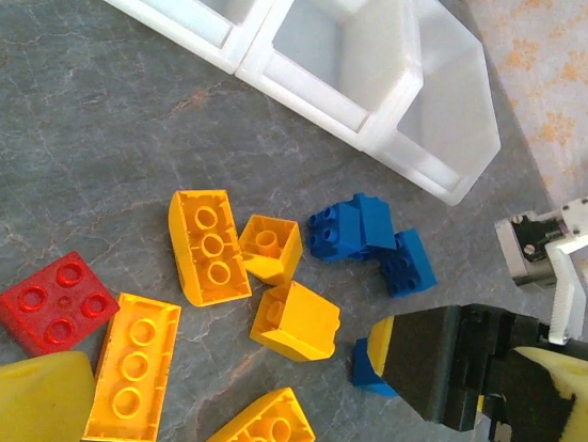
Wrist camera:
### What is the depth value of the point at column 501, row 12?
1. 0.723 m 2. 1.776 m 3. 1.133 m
1.

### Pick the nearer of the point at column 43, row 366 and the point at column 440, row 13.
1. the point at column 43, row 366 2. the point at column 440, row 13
1.

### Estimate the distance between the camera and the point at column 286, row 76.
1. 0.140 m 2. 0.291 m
2.

